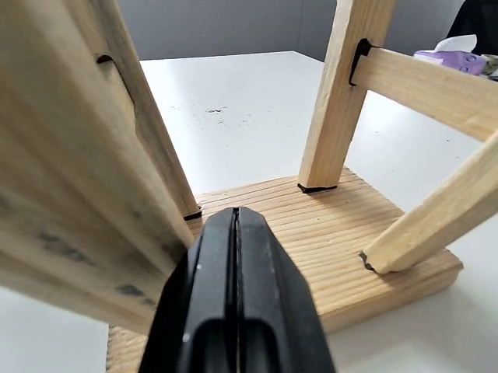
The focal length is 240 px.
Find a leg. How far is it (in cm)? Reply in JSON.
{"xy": [360, 19], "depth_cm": 14.6}
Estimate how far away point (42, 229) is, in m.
0.059
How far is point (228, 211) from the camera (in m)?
0.091
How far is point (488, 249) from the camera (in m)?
0.204
